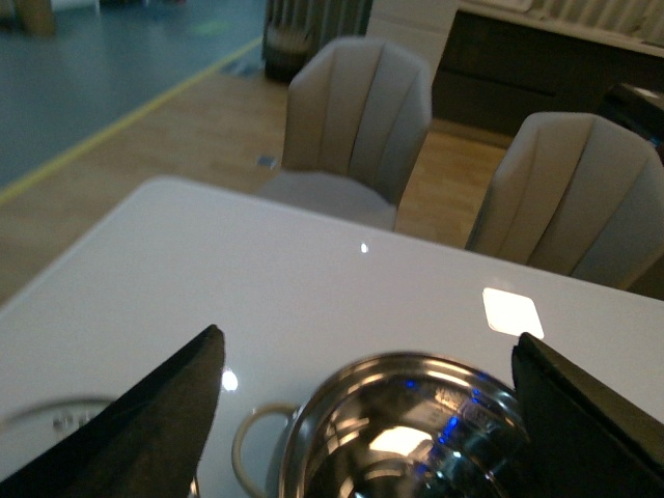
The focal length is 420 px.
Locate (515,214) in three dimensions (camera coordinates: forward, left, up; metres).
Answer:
(1.120, -0.499, 0.111)

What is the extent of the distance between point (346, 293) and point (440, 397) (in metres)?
0.29

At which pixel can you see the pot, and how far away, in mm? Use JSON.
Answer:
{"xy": [342, 385], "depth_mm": 332}

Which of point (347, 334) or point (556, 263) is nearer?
point (347, 334)

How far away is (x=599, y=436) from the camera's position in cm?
7.2

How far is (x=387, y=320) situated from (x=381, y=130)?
0.95m

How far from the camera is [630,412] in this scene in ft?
0.24

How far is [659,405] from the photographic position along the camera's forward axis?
22.16 inches

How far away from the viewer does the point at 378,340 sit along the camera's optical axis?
1.847 ft

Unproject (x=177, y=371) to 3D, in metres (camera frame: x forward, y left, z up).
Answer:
(0.081, 0.030, -0.023)

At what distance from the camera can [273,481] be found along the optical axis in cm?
28.1

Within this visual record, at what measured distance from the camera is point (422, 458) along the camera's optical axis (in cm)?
37.4

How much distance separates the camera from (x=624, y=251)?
1075 millimetres

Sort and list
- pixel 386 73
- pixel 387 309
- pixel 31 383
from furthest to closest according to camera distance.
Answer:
pixel 386 73 > pixel 387 309 > pixel 31 383

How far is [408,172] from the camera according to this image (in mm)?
1361

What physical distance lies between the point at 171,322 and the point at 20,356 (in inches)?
6.28

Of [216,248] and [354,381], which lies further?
[216,248]

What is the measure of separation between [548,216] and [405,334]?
0.79 metres
